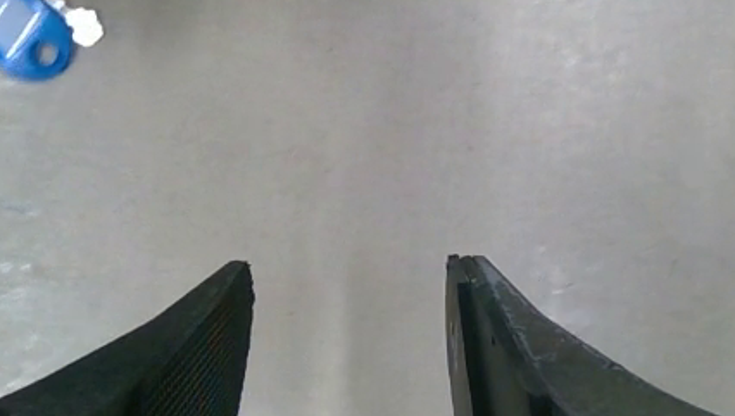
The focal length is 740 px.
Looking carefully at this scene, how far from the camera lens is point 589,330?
231mm

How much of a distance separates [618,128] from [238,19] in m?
0.119

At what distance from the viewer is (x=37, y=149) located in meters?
0.210

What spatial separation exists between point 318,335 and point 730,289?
13.2 centimetres

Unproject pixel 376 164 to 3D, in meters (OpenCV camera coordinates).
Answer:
(0.003, -0.013, 0.219)

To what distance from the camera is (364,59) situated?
0.708 feet

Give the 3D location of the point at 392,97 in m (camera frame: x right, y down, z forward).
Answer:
(0.008, -0.033, 0.218)

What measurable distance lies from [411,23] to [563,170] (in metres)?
0.064

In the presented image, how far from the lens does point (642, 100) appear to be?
0.739ft

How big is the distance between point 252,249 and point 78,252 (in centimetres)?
4.9

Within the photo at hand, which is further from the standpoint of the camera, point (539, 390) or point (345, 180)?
point (345, 180)

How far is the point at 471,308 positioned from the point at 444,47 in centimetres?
10.7

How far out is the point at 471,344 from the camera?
0.135m

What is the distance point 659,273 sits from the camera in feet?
0.760

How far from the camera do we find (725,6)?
0.225m

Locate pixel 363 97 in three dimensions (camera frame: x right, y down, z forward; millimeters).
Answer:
(-1, -33, 217)

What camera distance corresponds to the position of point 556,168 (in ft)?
0.737

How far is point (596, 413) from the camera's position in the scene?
0.078 metres

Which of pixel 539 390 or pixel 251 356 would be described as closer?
pixel 539 390

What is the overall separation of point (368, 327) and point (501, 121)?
73mm

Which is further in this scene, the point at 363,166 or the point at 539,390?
the point at 363,166
